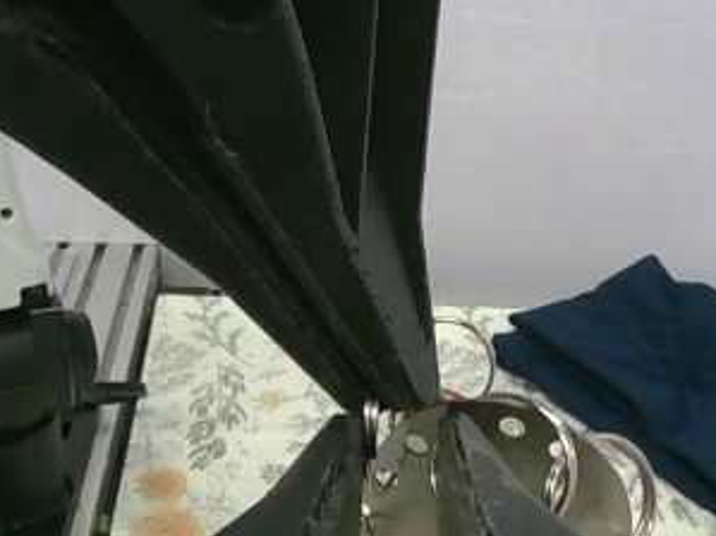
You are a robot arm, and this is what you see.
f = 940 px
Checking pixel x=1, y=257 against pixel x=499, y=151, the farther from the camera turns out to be pixel x=499, y=151.
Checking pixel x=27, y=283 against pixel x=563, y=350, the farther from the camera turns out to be pixel x=563, y=350.
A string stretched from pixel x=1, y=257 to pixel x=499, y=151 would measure 44.5 cm.
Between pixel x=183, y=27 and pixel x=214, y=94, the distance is 0.9 cm.
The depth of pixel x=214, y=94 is 10.5 cm.
